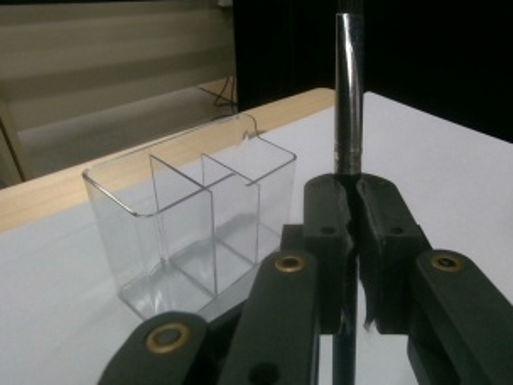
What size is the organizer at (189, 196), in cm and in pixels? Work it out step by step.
Actual size ≈ 12.7 cm
Opposite edges: (107, 249), (291, 187)
Size in pixels = √((291 − 107)² + (249 − 187)²) = 194 px
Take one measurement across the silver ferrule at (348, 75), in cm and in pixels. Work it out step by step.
Actual size ≈ 4.3 cm
Opposite edges: (347, 174), (350, 14)
Size in pixels = √((350 − 347)² + (174 − 14)²) = 160 px
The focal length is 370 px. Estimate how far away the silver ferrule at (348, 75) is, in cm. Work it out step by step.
Depth = focal length × actual size / size in pixels = 370 × 4.3 / 160 = 9.9 cm
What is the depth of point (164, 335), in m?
0.057
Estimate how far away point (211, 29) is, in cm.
164.4
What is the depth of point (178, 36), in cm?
152.6
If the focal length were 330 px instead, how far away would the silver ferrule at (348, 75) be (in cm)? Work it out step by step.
Depth = focal length × actual size / size in pixels = 330 × 4.3 / 160 = 8.9 cm
